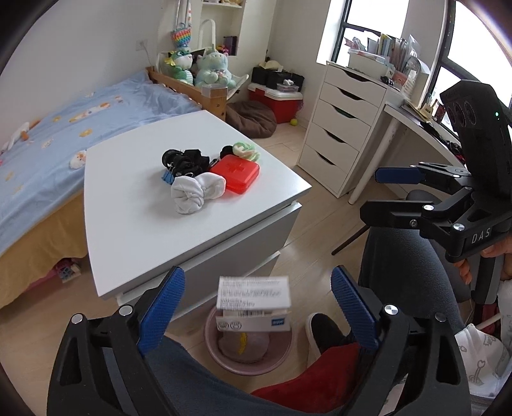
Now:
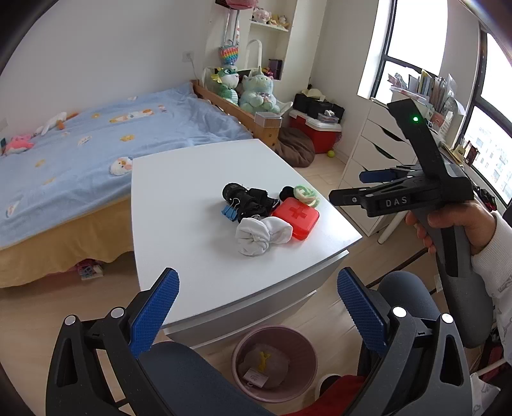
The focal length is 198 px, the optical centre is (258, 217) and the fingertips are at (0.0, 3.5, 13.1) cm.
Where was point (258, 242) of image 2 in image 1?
[192, 199]
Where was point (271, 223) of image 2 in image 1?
[203, 178]
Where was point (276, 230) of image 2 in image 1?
[208, 185]
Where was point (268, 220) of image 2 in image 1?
[200, 176]
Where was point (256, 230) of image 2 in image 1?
[188, 187]
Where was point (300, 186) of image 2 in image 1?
[239, 142]
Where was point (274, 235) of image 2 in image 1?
[208, 190]
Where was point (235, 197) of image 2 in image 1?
[172, 161]
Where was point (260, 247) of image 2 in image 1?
[194, 203]
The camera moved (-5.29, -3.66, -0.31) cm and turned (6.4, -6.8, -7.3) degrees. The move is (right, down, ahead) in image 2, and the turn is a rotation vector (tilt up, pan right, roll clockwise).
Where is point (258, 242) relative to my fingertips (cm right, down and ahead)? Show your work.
Same point in image 1: (192, 199)
Lens distortion: too large to triangulate
Depth ≈ 24.9 cm
Right of the camera ≈ 0.0 cm
Down from the camera ≈ 3.3 cm
From the fingertips = (right, down, depth) - fingertips = (0.0, 3.3, 24.9) - (0.0, 3.5, 13.1) = (0.0, -0.2, 11.8) cm
Between the fingers? no
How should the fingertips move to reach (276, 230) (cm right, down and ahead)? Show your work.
Same point in image 1: (208, 185)
Lens distortion: small
With the camera's turn undone = (208, 185) rotated by (-6.4, 6.8, 7.3) degrees = (236, 203)
Shift in x = 236 - 276 = -40 px
Pixels from centre = 236 - 258 = -22 px
Depth = (focal length * move right - pixels from centre * move ahead) / shift = (198 * (-5.29) - (-22) * (-0.31)) / (-40) = (-1047.42 - 6.82) / (-40) = -1054.24 / (-40) = 26.4 cm
Right of the camera ≈ 2.4 cm
Down from the camera ≈ 1.9 cm
From the fingertips = (right, down, depth) - fingertips = (2.4, 1.9, 26.4) - (0.0, 3.5, 13.1) = (2.4, -1.6, 13.3) cm
Between the fingers? no
